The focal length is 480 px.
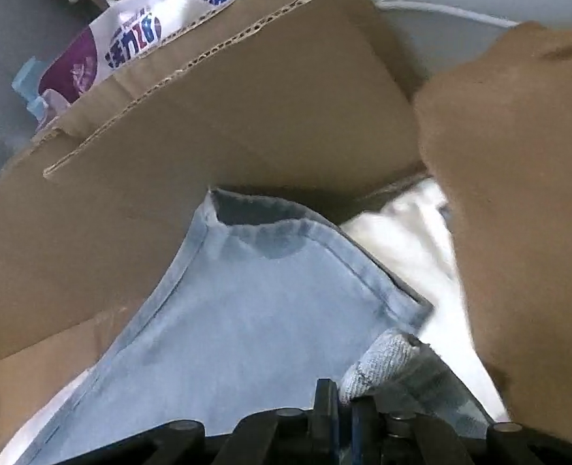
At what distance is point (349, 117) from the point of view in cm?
31.5

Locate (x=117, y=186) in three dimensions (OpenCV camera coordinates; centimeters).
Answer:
(-14.1, -4.0, 38.9)

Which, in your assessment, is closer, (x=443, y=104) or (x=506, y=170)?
(x=506, y=170)

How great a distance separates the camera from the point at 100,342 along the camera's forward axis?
0.545 meters

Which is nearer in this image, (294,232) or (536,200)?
(536,200)

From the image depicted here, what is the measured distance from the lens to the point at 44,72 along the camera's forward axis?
0.410m

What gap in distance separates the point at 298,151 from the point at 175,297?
217 mm

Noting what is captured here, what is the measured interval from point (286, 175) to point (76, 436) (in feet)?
1.212

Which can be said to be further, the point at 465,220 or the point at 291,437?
the point at 465,220

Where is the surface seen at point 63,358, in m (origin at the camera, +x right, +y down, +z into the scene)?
(-0.298, 0.159, 0.581)

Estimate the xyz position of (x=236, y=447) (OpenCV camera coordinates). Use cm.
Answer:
(-1.0, 3.8, 8.0)

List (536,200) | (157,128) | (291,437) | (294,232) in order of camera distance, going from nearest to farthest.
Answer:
(291,437) < (536,200) < (157,128) < (294,232)

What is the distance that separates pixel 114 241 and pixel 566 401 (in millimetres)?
421

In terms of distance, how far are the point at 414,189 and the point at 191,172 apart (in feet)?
0.572

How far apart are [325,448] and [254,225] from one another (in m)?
0.315

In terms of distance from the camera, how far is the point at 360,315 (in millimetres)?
359

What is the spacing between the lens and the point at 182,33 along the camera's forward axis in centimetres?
30.6

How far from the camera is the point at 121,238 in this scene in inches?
18.27

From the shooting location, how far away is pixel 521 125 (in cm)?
22.4

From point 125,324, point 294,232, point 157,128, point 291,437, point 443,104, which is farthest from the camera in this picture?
point 125,324

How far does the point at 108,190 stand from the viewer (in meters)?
0.394

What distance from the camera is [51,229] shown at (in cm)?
45.0

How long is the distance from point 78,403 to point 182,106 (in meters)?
0.370
